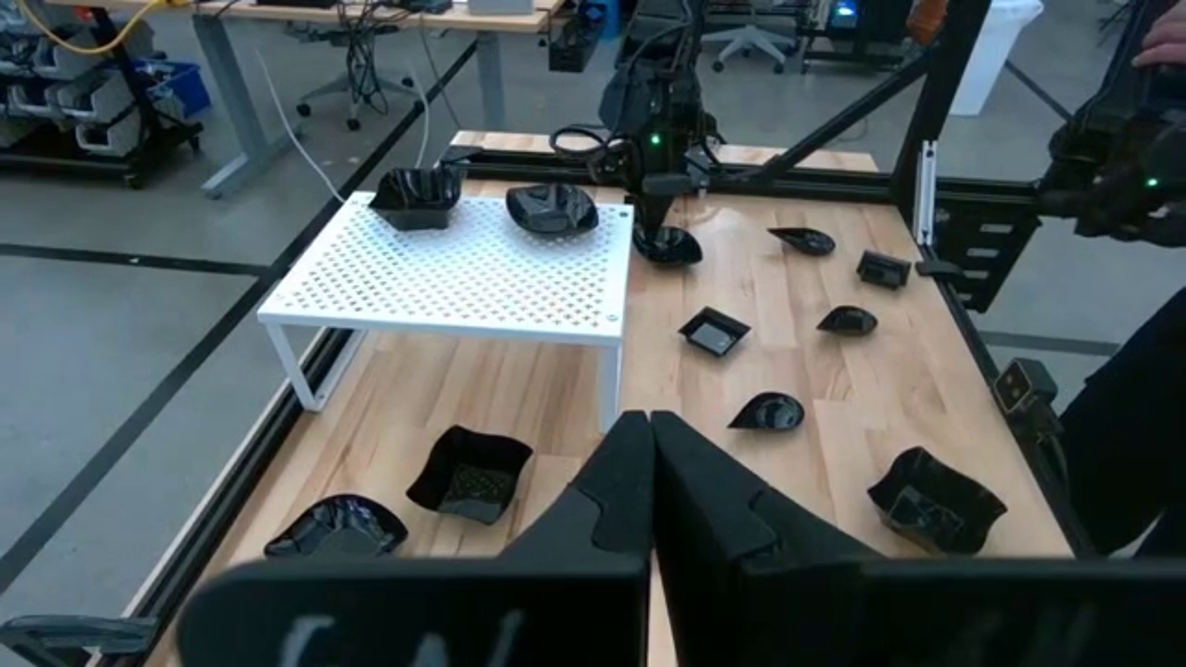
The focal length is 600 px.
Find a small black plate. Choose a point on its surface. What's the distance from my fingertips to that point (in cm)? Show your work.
Where the fingertips would meet: pixel (653, 444), depth ~ 11.0 cm
Small black plate: pixel (714, 332), depth ~ 70.0 cm
Forward = object depth - fingertip depth = 70.0 - 11.0 = 59.0 cm
Right of the fingertips ~ 12.5 cm
Down from the fingertips ~ -2.7 cm
Straight-line distance = sqrt(forward**2 + right**2 + down**2) = sqrt(59.0**2 + 12.5**2 + (-2.7)**2) = 60.4 cm
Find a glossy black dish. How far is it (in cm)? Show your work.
Location: (771, 414)
Opposite edges: (742, 410), (803, 413)
Size in pixels = sqrt((803 - 742)**2 + (413 - 410)**2) = 61 px
True size ~ 6.5 cm
Depth = focal length * true size / size in pixels = 600 * 6.5 / 61 = 63.9 cm
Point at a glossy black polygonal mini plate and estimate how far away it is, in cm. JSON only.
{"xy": [940, 510], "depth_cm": 50.3}
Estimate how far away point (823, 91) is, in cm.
348.7
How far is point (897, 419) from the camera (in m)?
0.619
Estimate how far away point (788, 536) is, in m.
0.063
